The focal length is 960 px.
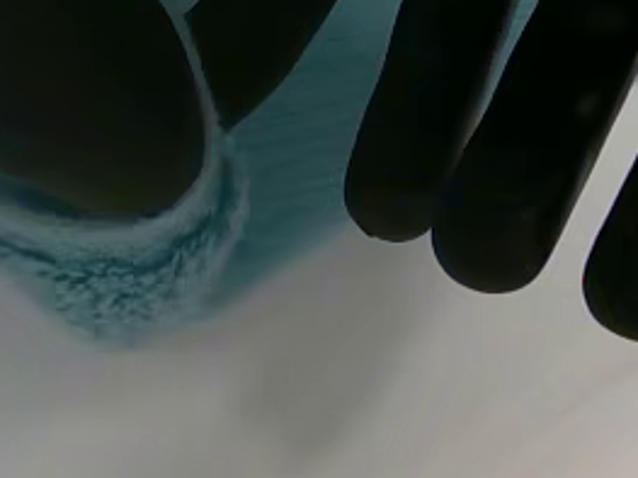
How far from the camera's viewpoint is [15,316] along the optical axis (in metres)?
0.209

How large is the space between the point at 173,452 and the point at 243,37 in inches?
4.14

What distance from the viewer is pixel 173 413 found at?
220mm

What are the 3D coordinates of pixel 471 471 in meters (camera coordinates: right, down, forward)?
(0.041, 0.062, 0.250)

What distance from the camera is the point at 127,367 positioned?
21.7 centimetres

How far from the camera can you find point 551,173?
128 mm

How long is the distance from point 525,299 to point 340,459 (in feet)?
0.234

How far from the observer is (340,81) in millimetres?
250

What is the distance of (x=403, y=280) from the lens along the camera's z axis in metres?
0.249

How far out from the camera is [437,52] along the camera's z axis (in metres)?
0.142

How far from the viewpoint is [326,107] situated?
0.809 feet

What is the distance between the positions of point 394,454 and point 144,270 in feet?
0.258

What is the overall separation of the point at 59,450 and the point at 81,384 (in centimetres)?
1.5

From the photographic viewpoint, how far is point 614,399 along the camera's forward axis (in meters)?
0.274

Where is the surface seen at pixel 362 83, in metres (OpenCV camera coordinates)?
(0.012, -0.040, 0.252)

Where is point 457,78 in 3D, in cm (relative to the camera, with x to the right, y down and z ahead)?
(2.0, -2.3, 14.2)

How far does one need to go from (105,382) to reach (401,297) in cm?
7.9

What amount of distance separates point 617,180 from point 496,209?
17.2 cm
